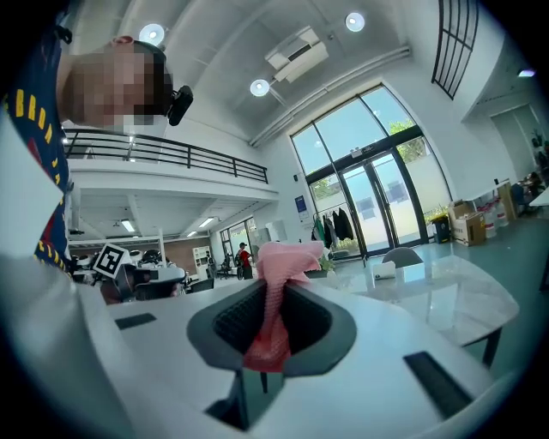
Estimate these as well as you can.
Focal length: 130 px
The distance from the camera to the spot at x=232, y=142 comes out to 3.7 meters.
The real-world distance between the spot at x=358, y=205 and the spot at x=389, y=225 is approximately 0.9 meters.
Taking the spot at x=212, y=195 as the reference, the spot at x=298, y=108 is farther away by 0.5 meters.
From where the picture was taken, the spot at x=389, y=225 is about 2.5 meters away.
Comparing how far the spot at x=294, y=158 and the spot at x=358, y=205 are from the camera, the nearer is the spot at x=358, y=205.
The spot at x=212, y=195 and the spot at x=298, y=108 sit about 3.5 meters from each other.
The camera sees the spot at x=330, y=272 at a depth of 0.8 meters.
